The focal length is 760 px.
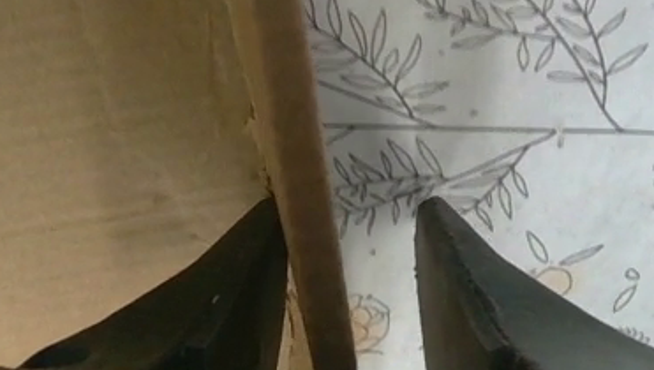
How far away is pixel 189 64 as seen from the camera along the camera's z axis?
0.433ft

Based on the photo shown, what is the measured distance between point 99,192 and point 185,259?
2.2 cm

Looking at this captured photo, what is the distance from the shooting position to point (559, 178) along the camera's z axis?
15.5 centimetres

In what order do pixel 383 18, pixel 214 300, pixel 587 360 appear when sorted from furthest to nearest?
pixel 383 18
pixel 214 300
pixel 587 360

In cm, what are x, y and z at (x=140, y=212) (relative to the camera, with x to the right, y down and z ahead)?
(-3.5, 0.5, 14.7)

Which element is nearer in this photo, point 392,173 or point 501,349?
point 501,349

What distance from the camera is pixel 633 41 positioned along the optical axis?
0.458ft

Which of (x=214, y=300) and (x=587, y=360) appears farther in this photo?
(x=214, y=300)

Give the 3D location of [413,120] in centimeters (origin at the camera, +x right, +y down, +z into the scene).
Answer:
(1.6, -1.2, 14.4)

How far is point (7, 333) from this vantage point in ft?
0.521

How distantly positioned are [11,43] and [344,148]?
6.2 centimetres

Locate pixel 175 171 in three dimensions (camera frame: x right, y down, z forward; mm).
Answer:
(-28, -3, 143)

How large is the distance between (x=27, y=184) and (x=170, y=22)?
0.042 metres

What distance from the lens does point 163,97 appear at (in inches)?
5.31

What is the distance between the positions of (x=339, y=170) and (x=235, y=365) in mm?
71

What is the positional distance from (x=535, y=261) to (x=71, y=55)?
0.337 ft

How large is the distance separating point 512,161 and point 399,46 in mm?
35

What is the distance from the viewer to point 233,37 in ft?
0.425

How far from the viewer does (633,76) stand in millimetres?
144

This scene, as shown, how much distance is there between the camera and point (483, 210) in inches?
6.18

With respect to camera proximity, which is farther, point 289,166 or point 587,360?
point 289,166

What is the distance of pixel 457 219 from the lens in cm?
12.8

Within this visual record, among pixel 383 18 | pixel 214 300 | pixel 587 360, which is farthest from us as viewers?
pixel 383 18
